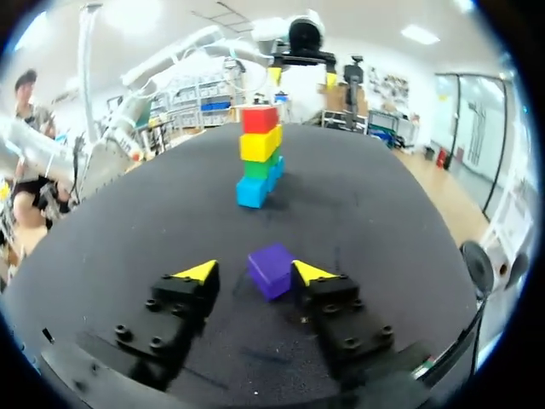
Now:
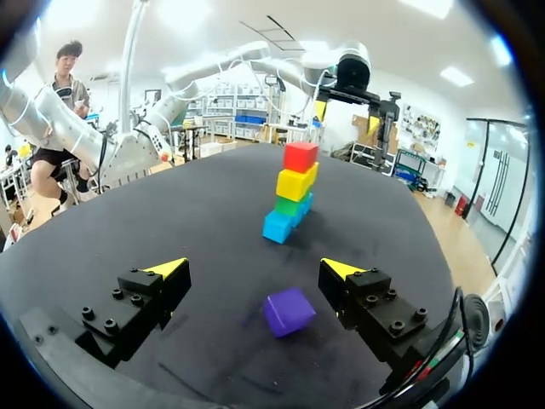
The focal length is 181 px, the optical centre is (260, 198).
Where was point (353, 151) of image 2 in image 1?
[324, 118]
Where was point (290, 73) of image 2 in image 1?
[244, 50]
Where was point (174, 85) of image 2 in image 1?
[133, 86]
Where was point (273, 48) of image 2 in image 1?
[227, 32]
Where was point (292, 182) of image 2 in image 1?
[256, 144]
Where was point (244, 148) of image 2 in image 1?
[212, 131]
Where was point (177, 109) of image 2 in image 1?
[140, 108]
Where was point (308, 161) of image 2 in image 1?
[268, 121]
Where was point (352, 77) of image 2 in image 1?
[304, 40]
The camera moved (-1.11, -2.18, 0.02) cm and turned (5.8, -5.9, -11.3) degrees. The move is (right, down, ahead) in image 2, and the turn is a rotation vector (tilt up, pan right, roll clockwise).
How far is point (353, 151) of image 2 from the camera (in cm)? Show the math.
In image 1: (324, 118)
Lens distortion: too large to triangulate
Estimated depth: about 332.6 cm
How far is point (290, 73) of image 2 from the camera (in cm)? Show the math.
In image 1: (244, 50)
Lens distortion: too large to triangulate
Estimated depth: about 52.7 cm
